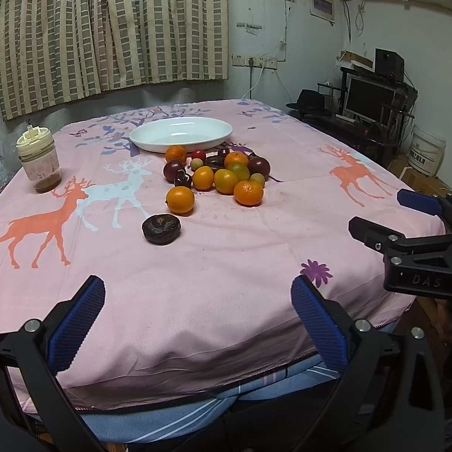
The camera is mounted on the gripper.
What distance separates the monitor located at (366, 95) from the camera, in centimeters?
111.9
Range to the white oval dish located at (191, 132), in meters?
0.600
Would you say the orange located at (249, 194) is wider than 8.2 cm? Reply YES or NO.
NO
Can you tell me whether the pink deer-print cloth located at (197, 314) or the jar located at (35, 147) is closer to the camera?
pink deer-print cloth
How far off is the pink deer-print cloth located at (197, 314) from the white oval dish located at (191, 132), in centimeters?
52.1
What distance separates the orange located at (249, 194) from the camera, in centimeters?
31.4
